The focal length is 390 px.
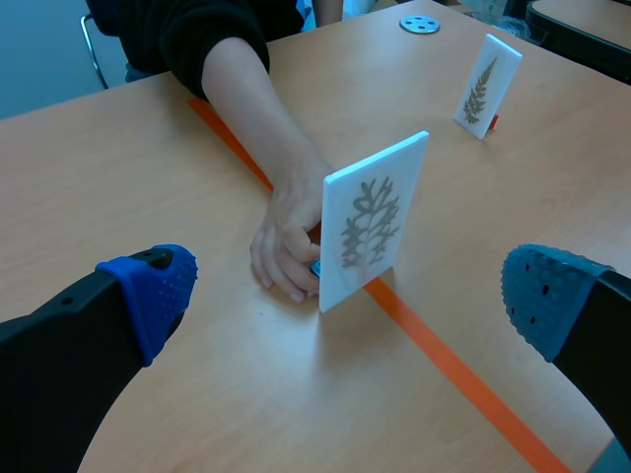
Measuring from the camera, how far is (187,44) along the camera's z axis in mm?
465

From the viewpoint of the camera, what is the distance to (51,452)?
6.9 centimetres

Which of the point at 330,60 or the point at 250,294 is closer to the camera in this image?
the point at 250,294

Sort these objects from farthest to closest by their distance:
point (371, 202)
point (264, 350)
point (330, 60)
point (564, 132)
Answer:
point (330, 60)
point (564, 132)
point (264, 350)
point (371, 202)

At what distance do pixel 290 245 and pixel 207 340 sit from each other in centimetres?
10.7

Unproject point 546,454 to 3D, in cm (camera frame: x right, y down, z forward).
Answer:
(16.7, 15.4, 28.1)

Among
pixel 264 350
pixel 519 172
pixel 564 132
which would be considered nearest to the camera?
pixel 264 350

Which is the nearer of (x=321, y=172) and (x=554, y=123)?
(x=321, y=172)

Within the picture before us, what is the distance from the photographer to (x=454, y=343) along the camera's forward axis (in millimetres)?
335

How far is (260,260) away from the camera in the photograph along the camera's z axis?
0.369 metres

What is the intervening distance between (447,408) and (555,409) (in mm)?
86

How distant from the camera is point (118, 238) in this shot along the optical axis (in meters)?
0.393

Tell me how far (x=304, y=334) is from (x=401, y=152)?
0.566 ft

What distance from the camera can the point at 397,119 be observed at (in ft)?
1.786

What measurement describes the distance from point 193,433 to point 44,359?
0.251 metres

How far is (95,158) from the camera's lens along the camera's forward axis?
1.541ft

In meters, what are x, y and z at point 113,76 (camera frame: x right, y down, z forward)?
(-0.521, -0.428, 0.975)

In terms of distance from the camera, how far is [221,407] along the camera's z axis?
0.295m

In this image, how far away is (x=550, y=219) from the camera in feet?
1.425

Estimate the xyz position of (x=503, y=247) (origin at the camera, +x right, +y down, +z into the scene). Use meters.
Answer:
(0.193, 0.004, 0.405)

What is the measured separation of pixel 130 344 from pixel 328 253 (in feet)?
0.676

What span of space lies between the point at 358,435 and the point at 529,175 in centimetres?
38.0

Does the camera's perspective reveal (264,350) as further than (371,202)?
Yes
